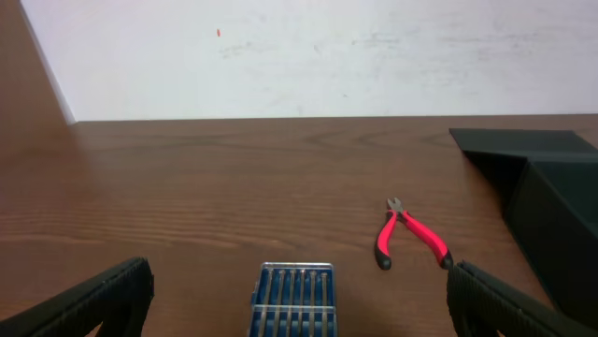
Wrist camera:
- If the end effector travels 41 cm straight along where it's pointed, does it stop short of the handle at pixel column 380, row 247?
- no
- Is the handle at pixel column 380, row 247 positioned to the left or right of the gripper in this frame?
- right
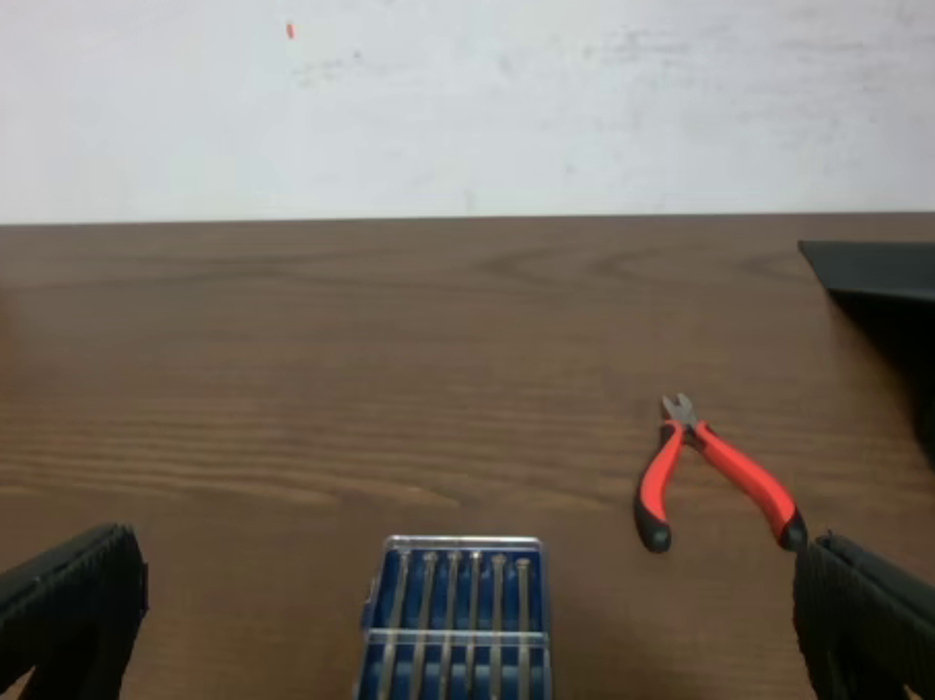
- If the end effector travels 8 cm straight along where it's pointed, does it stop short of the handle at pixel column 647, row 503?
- yes
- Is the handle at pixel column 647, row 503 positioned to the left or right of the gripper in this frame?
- right
